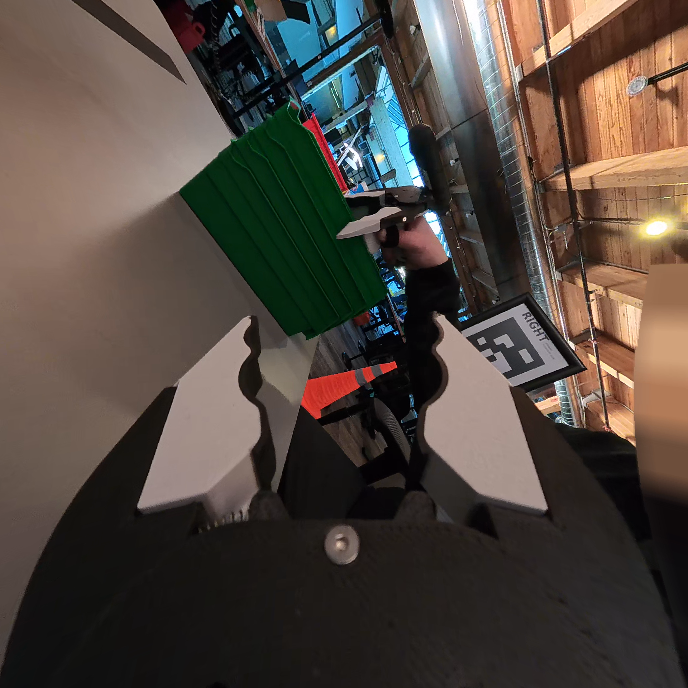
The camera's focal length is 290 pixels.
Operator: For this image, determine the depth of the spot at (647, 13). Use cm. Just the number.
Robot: 220.7
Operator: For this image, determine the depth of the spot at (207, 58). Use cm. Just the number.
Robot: 325.4
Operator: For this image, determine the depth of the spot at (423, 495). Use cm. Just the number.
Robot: 6.4
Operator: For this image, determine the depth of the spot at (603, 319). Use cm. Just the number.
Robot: 420.3
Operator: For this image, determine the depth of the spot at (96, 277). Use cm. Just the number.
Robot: 22.7
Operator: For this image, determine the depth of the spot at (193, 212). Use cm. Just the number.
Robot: 39.9
